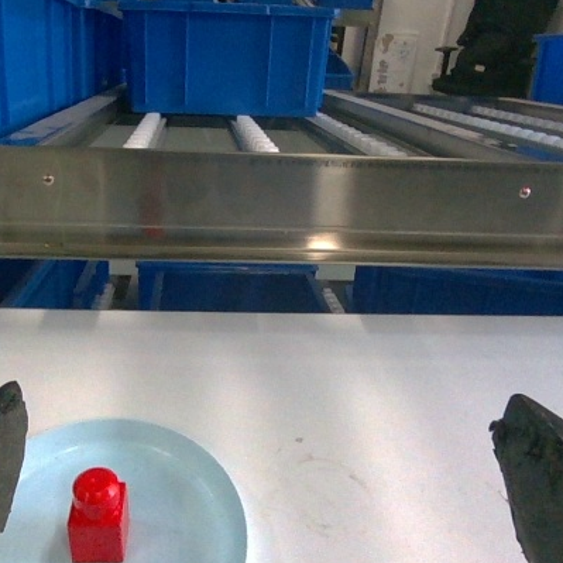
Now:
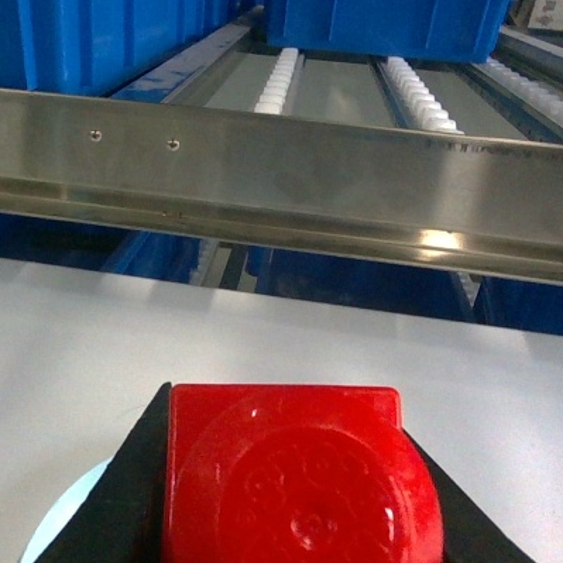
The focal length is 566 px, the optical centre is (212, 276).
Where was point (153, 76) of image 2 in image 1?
[27, 130]
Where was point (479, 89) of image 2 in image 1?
[314, 138]
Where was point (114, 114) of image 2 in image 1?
out of view
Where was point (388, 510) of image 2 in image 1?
on the gripper
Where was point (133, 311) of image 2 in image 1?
[25, 336]
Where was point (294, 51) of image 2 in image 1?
[156, 115]
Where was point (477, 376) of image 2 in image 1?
[325, 351]
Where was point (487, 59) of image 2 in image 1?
[317, 113]
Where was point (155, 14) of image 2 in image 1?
[26, 83]
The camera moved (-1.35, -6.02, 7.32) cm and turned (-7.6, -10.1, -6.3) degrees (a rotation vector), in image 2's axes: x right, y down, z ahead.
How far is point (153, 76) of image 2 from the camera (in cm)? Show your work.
Match in image 1: (27, 130)
Lens distortion: small
Without the rotation = (27, 130) rotated by (7.6, 10.1, 6.3) degrees = (148, 40)
Shift in y = 40 − 76 = -36 px
Pixels from centre = 40 − 276 = -236 px
Depth = (focal length × move down − pixels from centre × move ahead) / shift = (566 × (-6.02) − (-236) × 7.32) / (-36) = (-3407.32 − (-1727.52)) / (-36) = -1679.8 / (-36) = 46.7 cm
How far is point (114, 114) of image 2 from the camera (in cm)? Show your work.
Match in image 1: out of view, so can't triangulate
Depth ≈ 38.9 cm
